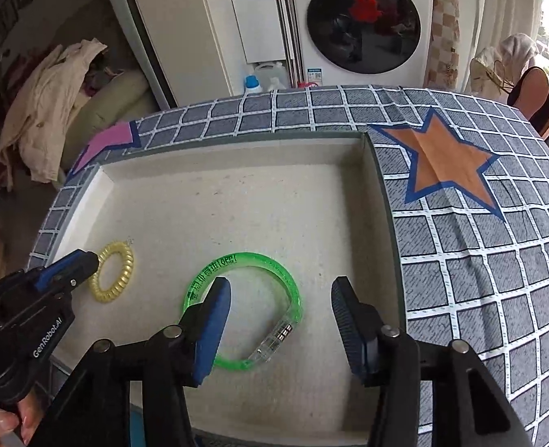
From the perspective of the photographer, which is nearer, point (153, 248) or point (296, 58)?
point (153, 248)

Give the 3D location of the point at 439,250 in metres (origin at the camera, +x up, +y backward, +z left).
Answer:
(-0.020, -0.152, -0.119)

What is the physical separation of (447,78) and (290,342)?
1358 mm

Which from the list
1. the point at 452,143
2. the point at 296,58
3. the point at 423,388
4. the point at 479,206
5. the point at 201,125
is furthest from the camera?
the point at 296,58

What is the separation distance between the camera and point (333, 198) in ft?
0.624

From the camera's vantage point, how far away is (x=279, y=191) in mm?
202

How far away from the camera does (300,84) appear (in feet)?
3.284

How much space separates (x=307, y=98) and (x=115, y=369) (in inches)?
12.23

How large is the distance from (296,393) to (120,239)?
0.197 m

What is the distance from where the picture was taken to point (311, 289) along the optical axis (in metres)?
0.155

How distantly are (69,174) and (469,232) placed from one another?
0.527 meters

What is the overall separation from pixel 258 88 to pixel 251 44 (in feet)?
0.757

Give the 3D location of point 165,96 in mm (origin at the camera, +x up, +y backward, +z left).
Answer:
(541, -902, 473)

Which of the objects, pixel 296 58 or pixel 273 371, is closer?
pixel 273 371

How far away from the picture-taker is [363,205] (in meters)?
0.179

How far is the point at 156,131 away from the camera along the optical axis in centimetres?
30.3

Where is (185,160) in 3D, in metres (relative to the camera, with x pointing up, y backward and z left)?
(0.060, -0.223, 0.086)

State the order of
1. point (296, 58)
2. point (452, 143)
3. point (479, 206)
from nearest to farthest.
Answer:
point (479, 206)
point (452, 143)
point (296, 58)

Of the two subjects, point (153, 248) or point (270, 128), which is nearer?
point (153, 248)

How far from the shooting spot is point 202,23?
2.020 feet

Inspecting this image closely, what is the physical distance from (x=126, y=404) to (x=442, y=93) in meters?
0.416

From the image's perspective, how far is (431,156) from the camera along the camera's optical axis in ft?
0.658

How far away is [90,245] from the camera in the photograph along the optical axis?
0.210m
